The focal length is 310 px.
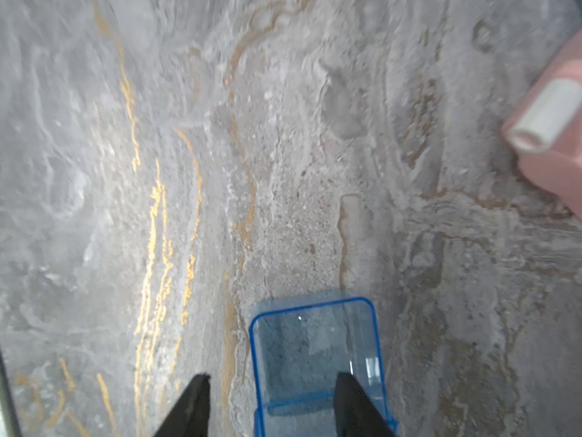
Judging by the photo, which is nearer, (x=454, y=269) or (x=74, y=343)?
(x=74, y=343)

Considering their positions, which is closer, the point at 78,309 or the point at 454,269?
the point at 78,309

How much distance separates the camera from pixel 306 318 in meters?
0.147

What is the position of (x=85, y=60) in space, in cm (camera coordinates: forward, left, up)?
(12.8, 8.8, 6.3)

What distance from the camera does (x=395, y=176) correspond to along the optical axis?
0.151 metres

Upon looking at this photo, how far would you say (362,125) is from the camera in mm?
148

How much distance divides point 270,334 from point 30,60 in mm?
152

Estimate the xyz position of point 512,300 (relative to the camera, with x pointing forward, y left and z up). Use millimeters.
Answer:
(163, -111, -38)

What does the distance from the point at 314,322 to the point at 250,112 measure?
9.5cm

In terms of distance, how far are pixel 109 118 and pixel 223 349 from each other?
108 millimetres

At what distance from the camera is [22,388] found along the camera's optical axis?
12.9 centimetres

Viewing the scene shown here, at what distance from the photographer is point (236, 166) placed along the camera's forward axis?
14.0 cm

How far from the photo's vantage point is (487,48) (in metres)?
0.156

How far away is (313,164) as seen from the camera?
145 millimetres

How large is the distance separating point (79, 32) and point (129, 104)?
3.4 centimetres

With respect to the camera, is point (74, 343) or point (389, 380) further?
point (389, 380)

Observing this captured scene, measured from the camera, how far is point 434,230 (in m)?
0.155
